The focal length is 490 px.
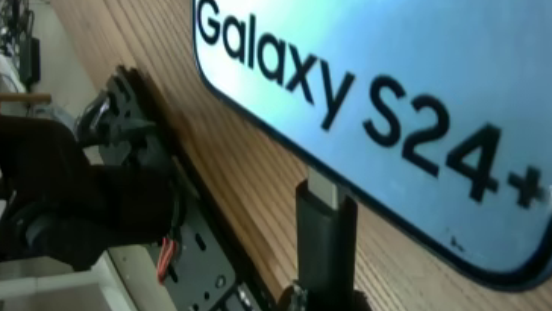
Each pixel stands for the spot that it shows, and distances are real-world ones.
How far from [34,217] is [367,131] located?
0.287m

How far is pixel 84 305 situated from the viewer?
2.037m

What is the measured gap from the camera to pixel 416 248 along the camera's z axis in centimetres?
31.0

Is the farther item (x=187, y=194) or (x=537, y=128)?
(x=187, y=194)

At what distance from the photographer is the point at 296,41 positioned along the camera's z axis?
69 mm

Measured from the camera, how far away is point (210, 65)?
0.298ft

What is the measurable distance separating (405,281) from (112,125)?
299mm

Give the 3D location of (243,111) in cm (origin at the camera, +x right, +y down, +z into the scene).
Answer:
(-0.5, -0.8, 8.5)

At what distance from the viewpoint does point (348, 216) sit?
85 millimetres

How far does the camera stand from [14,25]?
8.207ft

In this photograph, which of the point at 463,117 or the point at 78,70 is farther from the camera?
the point at 78,70

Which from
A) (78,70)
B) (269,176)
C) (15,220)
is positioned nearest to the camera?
(15,220)

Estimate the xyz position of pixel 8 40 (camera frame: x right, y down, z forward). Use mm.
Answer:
(-1285, -564, 2522)

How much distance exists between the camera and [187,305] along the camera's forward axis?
401 millimetres

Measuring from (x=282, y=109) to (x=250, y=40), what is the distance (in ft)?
0.042

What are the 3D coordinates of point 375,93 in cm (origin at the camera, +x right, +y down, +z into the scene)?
(1.2, -0.8, 5.9)

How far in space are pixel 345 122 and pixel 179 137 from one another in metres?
0.403

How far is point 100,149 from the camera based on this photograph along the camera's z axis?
476mm

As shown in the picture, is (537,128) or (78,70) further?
(78,70)

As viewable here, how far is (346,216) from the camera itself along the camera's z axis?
0.085 metres

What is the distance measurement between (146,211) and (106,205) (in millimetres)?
39

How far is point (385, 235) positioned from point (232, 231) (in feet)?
0.438

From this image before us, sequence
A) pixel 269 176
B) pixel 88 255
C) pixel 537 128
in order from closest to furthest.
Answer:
pixel 537 128 < pixel 88 255 < pixel 269 176
